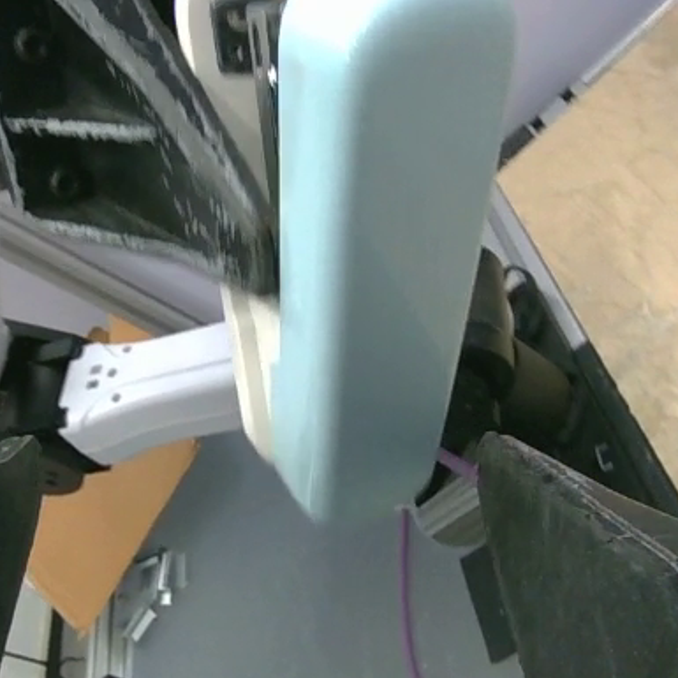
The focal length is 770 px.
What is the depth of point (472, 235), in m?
0.112
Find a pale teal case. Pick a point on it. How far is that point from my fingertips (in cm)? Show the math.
Where the fingertips would meet: pixel (250, 495), depth ≈ 14.8 cm
Pale teal case: pixel (398, 23), depth ≈ 8.8 cm
Ahead = object depth − fingertip depth = 8.8 − 14.8 = -6.0 cm
Right of the fingertips ≈ 1.8 cm
Down from the fingertips ≈ -6.5 cm
Total distance = √(ahead² + right² + down²) = √((-6.0)² + 1.8² + (-6.5)²) = 9.0 cm
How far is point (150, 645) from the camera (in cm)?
70.0
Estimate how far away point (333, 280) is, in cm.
11.0
